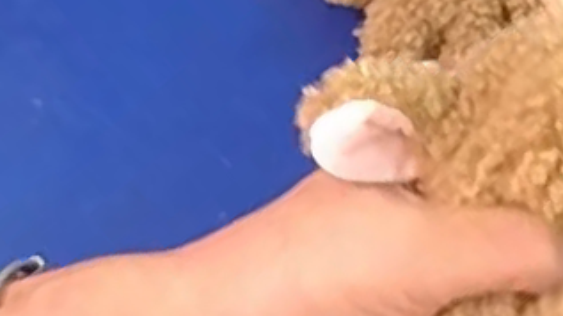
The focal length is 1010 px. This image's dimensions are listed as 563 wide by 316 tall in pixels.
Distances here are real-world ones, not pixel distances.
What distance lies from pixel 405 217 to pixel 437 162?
0.062 feet

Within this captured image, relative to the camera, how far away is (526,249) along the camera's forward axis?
0.830ft

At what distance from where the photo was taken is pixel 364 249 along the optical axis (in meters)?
0.258

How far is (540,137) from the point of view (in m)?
0.240

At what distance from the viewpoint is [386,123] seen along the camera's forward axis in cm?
26.1

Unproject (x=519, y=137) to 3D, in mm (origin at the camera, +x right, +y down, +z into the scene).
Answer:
(58, -5, 242)

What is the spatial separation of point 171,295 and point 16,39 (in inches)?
7.55

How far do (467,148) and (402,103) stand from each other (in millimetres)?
21

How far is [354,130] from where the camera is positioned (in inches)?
10.19

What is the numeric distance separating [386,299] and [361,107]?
50mm

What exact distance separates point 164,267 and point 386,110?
8.0 cm

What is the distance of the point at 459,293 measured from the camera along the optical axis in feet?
0.848

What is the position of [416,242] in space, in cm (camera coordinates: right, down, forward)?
(3.5, 2.2, 25.6)

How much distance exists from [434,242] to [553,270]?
0.031 meters

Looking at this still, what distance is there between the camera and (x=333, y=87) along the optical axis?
262 mm

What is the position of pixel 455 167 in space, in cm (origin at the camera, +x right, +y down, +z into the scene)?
(4.6, 0.3, 26.1)

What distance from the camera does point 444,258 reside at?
0.255 metres

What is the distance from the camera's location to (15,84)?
0.420 meters
